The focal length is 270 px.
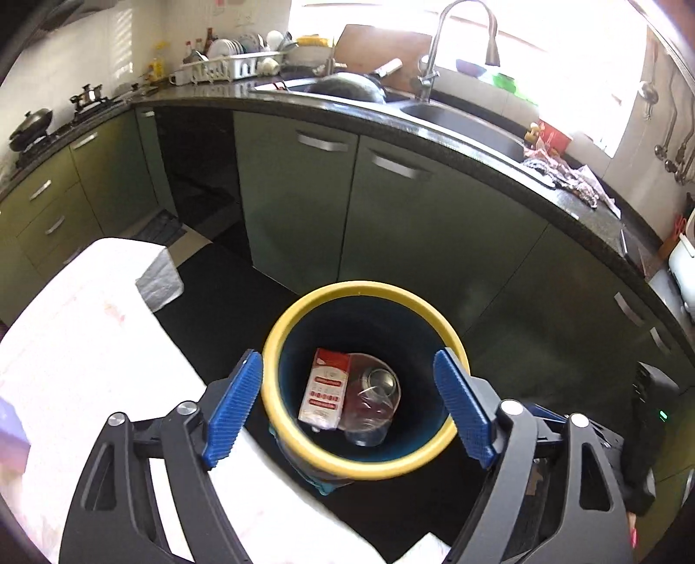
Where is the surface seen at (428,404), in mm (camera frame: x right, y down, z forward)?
(113, 160, 326)

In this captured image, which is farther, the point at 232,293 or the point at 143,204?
the point at 143,204

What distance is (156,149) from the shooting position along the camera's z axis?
2.973 ft

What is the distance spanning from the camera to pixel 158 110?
0.719 m

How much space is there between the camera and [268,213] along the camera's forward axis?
794 millimetres

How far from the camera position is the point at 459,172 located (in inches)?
16.49

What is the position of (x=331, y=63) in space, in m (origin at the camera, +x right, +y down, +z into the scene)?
(-0.049, -0.824, 0.729)

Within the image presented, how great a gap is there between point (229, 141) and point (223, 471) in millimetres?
812

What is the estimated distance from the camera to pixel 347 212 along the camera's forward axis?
62.9 cm

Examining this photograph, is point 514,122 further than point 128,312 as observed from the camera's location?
Yes

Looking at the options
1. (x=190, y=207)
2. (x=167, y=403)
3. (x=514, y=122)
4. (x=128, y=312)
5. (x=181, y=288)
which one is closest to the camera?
(x=167, y=403)

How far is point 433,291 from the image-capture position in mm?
644

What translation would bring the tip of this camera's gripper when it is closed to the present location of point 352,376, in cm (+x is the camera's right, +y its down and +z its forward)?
(1.1, 10.1, 25.8)

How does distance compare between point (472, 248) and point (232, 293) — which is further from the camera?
point (232, 293)

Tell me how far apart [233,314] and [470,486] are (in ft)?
3.671

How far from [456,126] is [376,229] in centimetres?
44.7

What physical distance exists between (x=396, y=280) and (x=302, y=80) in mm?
775

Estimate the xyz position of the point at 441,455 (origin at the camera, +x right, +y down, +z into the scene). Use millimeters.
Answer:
(331, 579, 740)

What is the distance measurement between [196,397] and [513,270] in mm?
572

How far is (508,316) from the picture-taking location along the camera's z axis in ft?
1.829

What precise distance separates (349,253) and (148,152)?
1.210 meters

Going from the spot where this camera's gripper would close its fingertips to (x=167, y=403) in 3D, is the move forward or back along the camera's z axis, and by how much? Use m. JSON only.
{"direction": "forward", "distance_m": 0.043}

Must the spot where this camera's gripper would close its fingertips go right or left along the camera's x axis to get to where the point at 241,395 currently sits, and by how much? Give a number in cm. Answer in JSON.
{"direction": "left", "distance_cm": 3.8}

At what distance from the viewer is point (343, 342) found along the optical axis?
396 millimetres

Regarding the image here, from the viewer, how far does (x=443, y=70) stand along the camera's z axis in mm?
666

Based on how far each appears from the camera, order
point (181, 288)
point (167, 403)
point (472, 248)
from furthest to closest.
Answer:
point (472, 248) > point (181, 288) > point (167, 403)

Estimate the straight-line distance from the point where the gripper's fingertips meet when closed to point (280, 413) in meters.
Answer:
0.146
